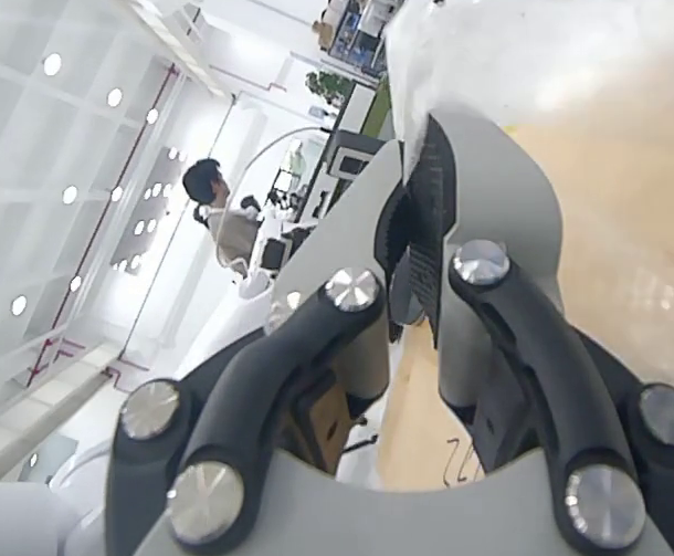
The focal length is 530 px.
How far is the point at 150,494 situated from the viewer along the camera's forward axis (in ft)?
0.245

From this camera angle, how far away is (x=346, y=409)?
0.095 m

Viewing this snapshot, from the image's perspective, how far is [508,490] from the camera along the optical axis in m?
0.067

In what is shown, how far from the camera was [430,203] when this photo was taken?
0.108 m

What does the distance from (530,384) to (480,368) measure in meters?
0.017

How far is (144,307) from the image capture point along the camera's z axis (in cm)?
693.9

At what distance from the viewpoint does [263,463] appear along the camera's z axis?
0.073 metres

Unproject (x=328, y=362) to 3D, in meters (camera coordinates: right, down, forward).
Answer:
(-0.001, 0.012, 0.084)

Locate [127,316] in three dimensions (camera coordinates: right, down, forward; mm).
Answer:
(-2490, 403, 7015)

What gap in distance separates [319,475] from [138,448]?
0.079 ft

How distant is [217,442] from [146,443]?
10 millimetres

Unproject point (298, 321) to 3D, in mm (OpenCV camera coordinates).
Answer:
(-6, 6, 85)

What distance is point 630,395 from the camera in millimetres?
74

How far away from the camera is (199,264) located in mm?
6726

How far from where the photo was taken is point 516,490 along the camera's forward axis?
0.218ft
